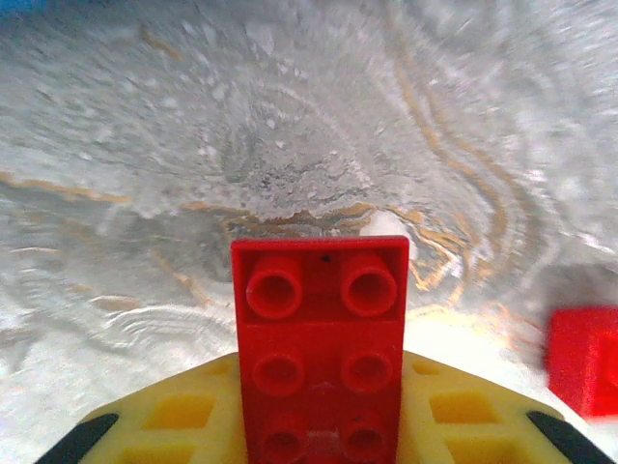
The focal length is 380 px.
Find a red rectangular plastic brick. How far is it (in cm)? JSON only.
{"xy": [321, 302], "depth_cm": 7.3}
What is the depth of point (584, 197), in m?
0.134
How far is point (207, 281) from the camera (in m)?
0.129
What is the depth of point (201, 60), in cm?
11.5
